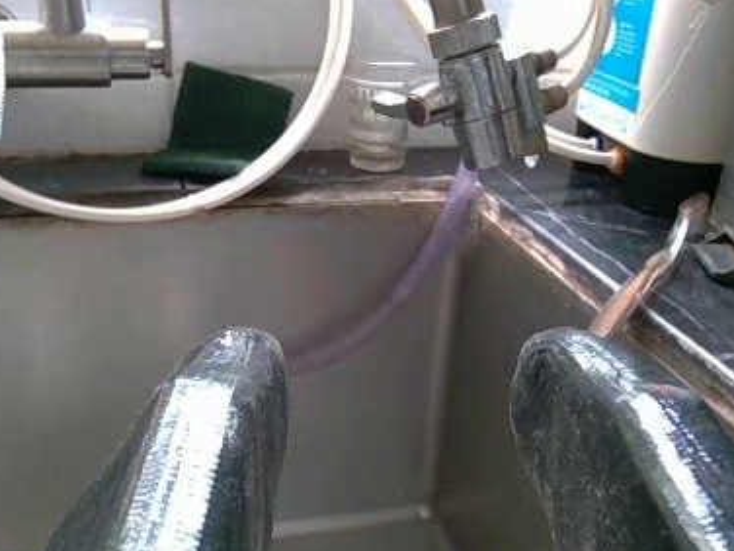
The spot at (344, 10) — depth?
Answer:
42.4 centimetres
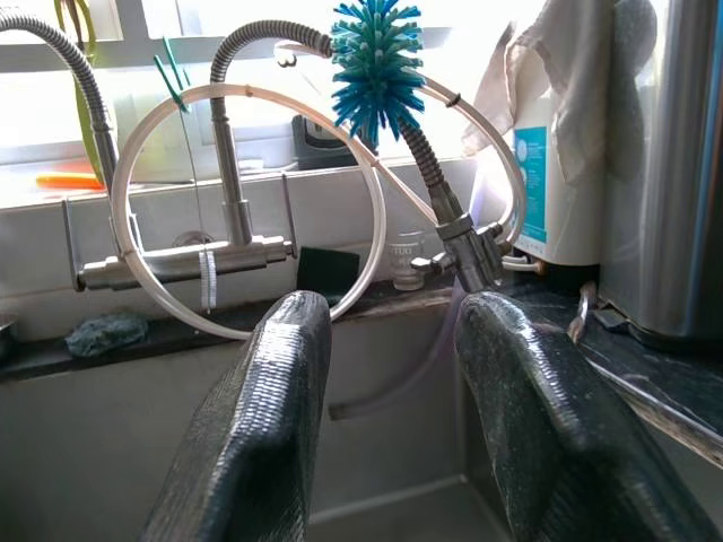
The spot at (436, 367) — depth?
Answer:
47.1 centimetres
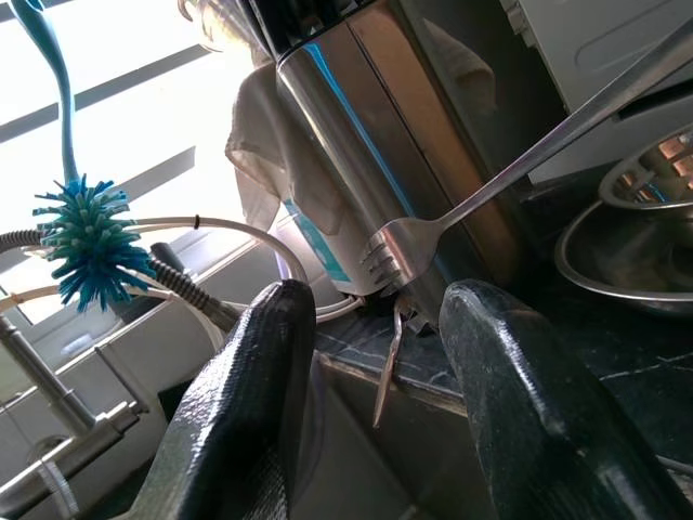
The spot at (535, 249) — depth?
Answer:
33.5 centimetres
